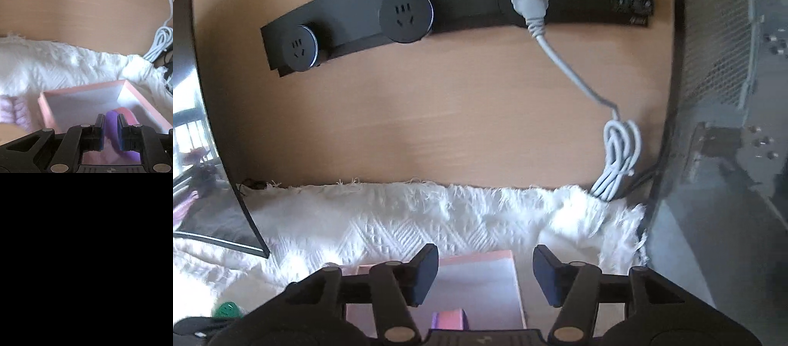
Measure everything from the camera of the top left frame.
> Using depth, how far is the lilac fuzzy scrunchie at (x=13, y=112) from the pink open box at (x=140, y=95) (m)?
The pink open box at (x=140, y=95) lies at a distance from the lilac fuzzy scrunchie at (x=13, y=112) of about 0.243 m.
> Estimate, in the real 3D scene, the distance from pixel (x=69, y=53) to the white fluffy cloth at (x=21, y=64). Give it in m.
A straight line from pixel (x=69, y=53) to the white fluffy cloth at (x=21, y=64) would be 0.121 m long.
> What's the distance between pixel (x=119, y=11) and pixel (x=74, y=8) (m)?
The estimated distance from pixel (x=74, y=8) to pixel (x=119, y=11) is 0.110 m.
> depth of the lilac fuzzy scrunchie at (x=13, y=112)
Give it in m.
The scene depth at the lilac fuzzy scrunchie at (x=13, y=112) is 0.248 m.
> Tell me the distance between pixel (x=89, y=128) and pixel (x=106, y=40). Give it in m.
Taking depth into account, pixel (x=89, y=128) and pixel (x=106, y=40) are 0.350 m apart.
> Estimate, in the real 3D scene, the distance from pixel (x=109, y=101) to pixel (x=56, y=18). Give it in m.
In the real scene, pixel (x=109, y=101) and pixel (x=56, y=18) are separated by 0.220 m, point to point.
